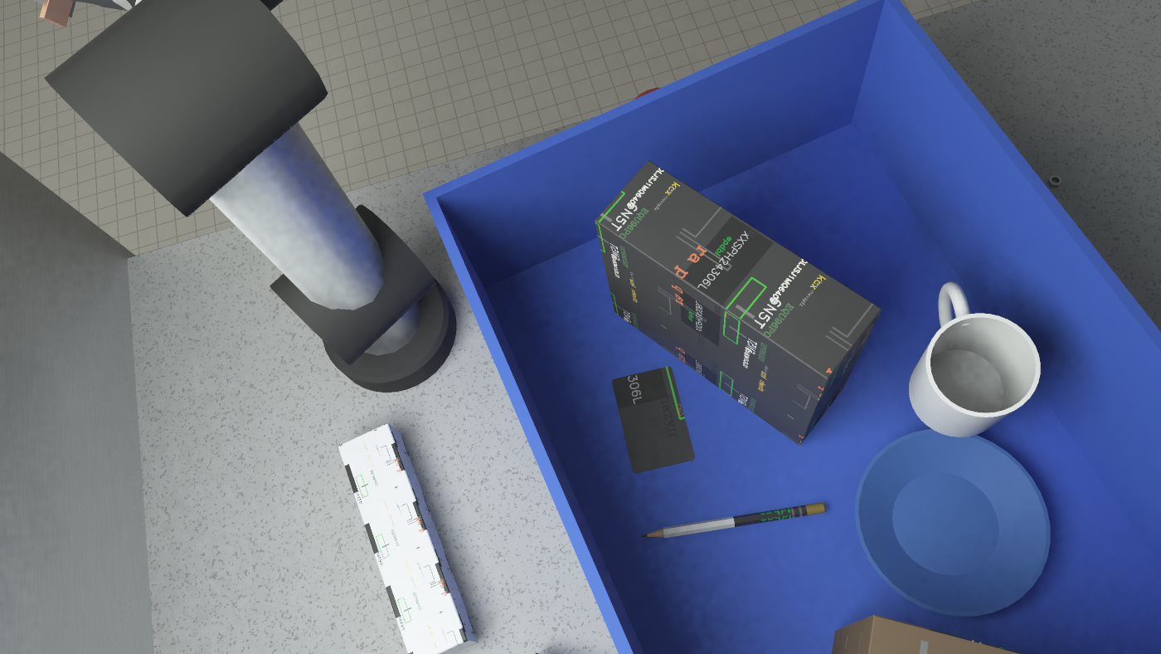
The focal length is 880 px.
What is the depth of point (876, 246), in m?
0.795
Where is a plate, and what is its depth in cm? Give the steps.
Position in the image: (952, 523)
Edges: (855, 511), (1050, 536)
Apparent size = sqrt((1050 - 855)**2 + (536 - 511)**2) = 197 px
Actual size ~ 14.2 cm
Depth = focal length * actual size / apparent size = 880 * 14.2 / 197 = 63.4 cm
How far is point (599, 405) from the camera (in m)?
0.770
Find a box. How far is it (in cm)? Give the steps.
Position in the image: (406, 544)
Edges: (375, 555), (436, 532)
Apparent size = sqrt((436 - 375)**2 + (555 - 532)**2) = 65 px
Actual size ~ 5.2 cm
Depth = focal length * actual size / apparent size = 880 * 5.2 / 65 = 70.4 cm
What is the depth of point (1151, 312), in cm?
74.5
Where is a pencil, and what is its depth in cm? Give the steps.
Position in the image: (739, 520)
Edges: (642, 536), (824, 507)
Apparent size = sqrt((824 - 642)**2 + (536 - 507)**2) = 184 px
Actual size ~ 14.8 cm
Depth = focal length * actual size / apparent size = 880 * 14.8 / 184 = 70.8 cm
